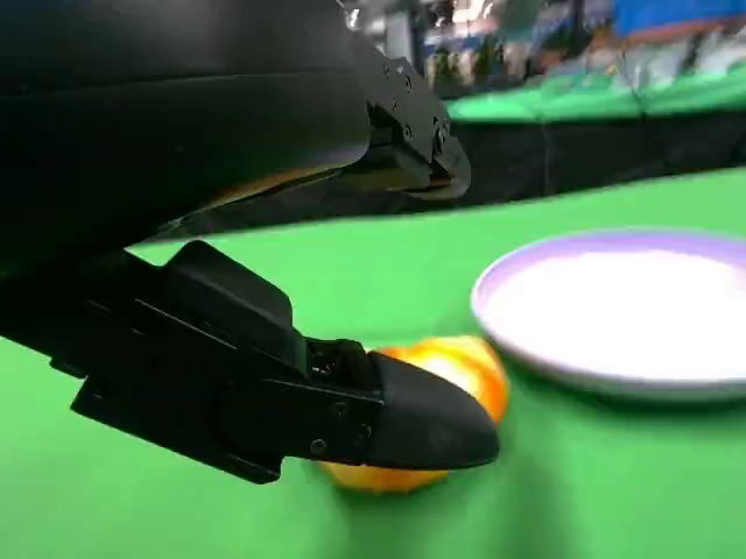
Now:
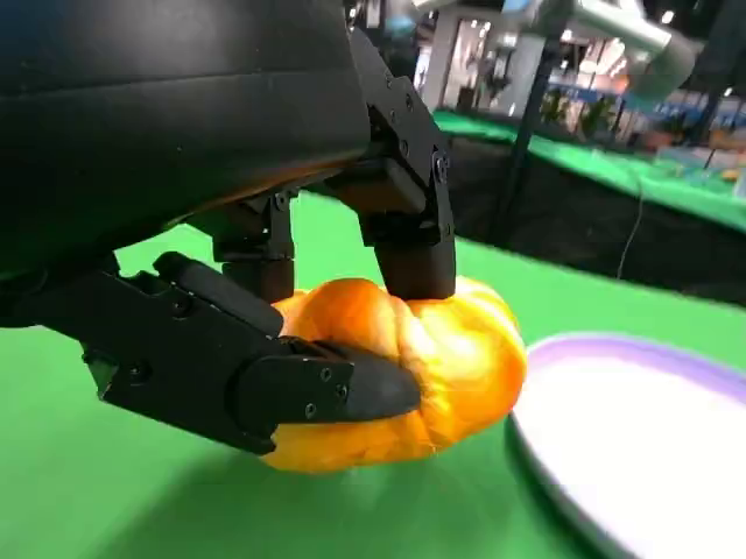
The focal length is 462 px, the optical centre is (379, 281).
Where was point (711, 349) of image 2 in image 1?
[625, 225]
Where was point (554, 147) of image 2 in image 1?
[453, 105]
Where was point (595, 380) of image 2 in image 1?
[536, 282]
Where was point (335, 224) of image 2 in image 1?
[292, 247]
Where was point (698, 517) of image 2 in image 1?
[628, 342]
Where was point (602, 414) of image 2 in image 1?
[547, 303]
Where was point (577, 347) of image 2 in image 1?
[515, 264]
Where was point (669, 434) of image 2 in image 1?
[600, 298]
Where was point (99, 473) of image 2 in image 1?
[204, 481]
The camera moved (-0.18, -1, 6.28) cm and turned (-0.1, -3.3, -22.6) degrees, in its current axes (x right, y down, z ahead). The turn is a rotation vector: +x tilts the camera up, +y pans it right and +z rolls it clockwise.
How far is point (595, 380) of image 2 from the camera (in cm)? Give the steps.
In image 1: (536, 282)
Lens distortion: small
Corrected for the turn = (536, 282) rotated by (0.1, 3.3, 22.6) degrees = (553, 348)
Shift in x = 553 - 595 = -42 px
Pixels from centre = 553 - 379 = 174 px
Depth = (focal length * move right - pixels from centre * move ahead) / shift = (462 * (-0.18) - 174 * 6.28) / (-42) = (-83.16 - 1092.72) / (-42) = -1175.88 / (-42) = 28.0 cm
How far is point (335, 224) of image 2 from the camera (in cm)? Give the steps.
In image 1: (292, 247)
Lens distortion: small
Corrected for the turn = (292, 247) rotated by (0.1, 3.3, 22.6) degrees = (338, 221)
Shift in x = 338 - 335 = 3 px, too small to triangulate
Estimated depth: about 52.4 cm
